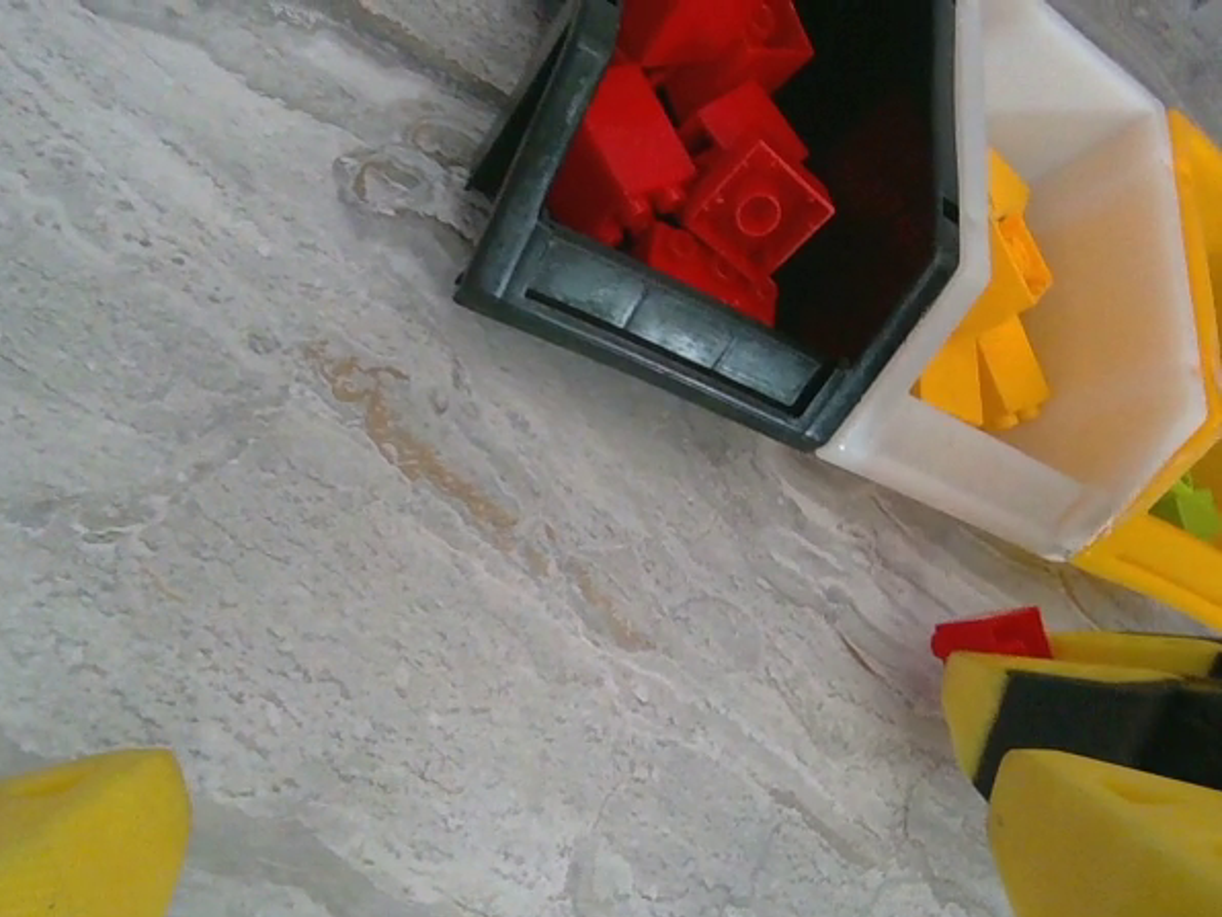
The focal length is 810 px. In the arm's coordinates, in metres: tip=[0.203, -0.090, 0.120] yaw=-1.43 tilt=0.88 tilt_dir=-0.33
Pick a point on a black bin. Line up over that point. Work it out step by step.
Black bin: pixel (868, 103)
Going straight down, the gripper lands at: (357, 772)
Offset right in the picture ≈ 0.134 m
Offset up in the picture ≈ 0.206 m
Picture right, in the arm's axes = (cos(yaw), sin(yaw)) = (cos(-1.43), sin(-1.43)) = (0.140, -0.990)
Picture up, in the arm's axes = (-sin(yaw), cos(yaw)) = (0.990, 0.140)
Move = offset right · picture right + offset up · picture up = 0.134 · (0.140, -0.990) + 0.206 · (0.990, 0.140) = (0.223, -0.104) m
New position = tip + move = (0.203, -0.090) + (0.223, -0.104) = (0.426, -0.194) m
Length of the move = √(0.223² + (-0.104)²) = 0.246 m
Lined up to begin with (within 0.02 m)? 0.246 ≥ 0.02, so no
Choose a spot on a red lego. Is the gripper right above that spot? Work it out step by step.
Red lego: pixel (1009, 634)
Going straight down, the gripper lands at: (357, 772)
Offset right in the picture ≈ 0.208 m
Offset up in the picture ≈ 0.042 m
Picture right, in the arm's axes = (cos(yaw), sin(yaw)) = (cos(-1.43), sin(-1.43)) = (0.140, -0.990)
Picture up, in the arm's axes = (-sin(yaw), cos(yaw)) = (0.990, 0.140)
Move = offset right · picture right + offset up · picture up = 0.208 · (0.140, -0.990) + 0.042 · (0.990, 0.140) = (0.071, -0.200) m
New position = tip + move = (0.203, -0.090) + (0.071, -0.200) = (0.274, -0.290) m
Length of the move = √(0.071² + (-0.200)²) = 0.212 m
Lined up (within 0.02 m)? 0.212 ≥ 0.02, so no
